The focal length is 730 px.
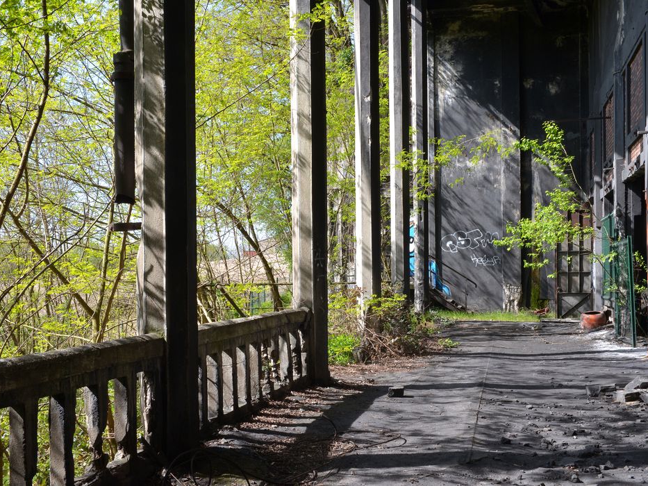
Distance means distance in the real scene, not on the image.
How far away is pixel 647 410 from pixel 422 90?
13974 millimetres

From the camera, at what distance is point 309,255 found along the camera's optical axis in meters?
8.88

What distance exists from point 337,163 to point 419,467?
1254cm

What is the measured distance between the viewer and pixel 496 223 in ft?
78.5

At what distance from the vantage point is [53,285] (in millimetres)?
8847

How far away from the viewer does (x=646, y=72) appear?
38.6ft

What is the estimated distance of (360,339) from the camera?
39.1 feet

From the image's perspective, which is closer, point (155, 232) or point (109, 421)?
point (155, 232)

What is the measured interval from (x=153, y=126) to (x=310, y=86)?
3991 mm

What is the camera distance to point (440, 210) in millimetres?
24476

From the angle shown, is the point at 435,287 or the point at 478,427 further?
the point at 435,287

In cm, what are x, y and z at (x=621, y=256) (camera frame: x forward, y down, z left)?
(1530, 28, -625)

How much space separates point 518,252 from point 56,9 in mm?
20204

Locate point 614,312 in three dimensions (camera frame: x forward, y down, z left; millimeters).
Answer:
(16479, 1563, -6569)

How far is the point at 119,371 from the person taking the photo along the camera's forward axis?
460 centimetres

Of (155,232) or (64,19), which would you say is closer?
(155,232)

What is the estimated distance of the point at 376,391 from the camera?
8.85 m

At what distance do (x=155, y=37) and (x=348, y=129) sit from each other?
1185cm

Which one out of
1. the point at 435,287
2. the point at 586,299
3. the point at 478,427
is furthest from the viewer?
the point at 435,287

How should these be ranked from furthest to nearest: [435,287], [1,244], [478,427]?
[435,287]
[1,244]
[478,427]

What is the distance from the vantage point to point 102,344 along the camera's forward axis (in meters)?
4.40

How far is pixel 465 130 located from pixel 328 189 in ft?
26.5

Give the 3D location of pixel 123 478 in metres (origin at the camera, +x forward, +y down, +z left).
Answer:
(4.49, 1.44, 1.23)
